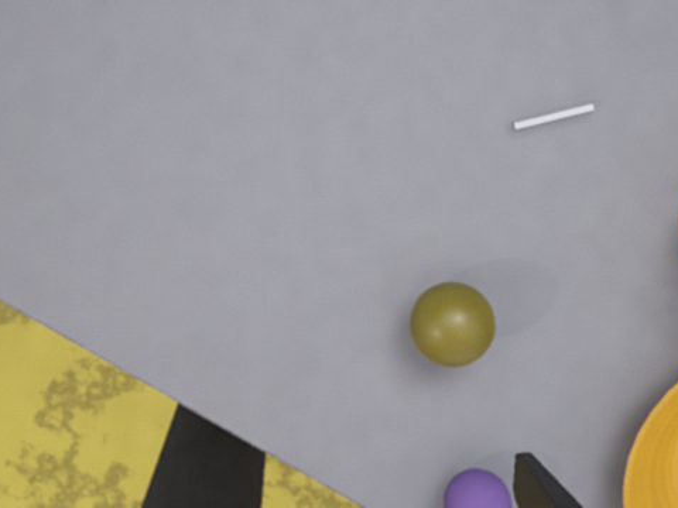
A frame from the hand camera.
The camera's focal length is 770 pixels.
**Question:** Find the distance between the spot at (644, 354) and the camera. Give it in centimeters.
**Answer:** Around 38.9 centimeters

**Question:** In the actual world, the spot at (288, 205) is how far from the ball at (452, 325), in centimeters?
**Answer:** Around 9.4 centimeters

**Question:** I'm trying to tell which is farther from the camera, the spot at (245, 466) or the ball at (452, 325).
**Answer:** The spot at (245, 466)

